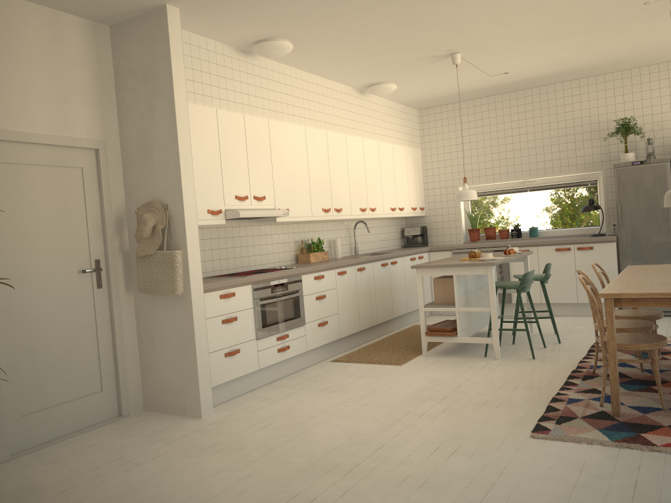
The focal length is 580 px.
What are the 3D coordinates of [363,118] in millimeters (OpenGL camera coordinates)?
(334, 1538, -6961)

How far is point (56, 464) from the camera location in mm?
3427

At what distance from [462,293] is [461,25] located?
7.76 ft

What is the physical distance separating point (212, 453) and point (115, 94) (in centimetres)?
270

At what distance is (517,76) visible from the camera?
22.6 feet

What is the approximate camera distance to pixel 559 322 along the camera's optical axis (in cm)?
665

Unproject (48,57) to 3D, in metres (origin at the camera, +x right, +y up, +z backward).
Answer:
(-1.93, 1.28, -3.91)

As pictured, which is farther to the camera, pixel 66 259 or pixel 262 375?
pixel 262 375

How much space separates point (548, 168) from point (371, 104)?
7.99ft

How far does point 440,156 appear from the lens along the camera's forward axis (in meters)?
8.24

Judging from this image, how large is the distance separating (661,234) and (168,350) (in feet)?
17.6

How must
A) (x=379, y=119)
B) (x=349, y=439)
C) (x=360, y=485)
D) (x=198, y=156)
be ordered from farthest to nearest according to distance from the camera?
(x=379, y=119) > (x=198, y=156) > (x=349, y=439) > (x=360, y=485)

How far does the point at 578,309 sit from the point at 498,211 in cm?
178

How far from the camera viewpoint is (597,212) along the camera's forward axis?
739cm

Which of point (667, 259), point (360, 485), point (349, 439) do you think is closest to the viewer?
point (360, 485)

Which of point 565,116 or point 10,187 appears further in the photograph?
point 565,116

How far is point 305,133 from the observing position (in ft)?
19.3

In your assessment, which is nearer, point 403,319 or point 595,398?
point 595,398

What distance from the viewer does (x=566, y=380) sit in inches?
167

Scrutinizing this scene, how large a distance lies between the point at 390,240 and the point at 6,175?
5.32 metres

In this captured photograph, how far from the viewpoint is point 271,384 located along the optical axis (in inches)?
193

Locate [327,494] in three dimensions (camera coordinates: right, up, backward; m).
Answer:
(-0.04, -1.17, -2.74)

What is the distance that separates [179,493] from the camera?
288cm
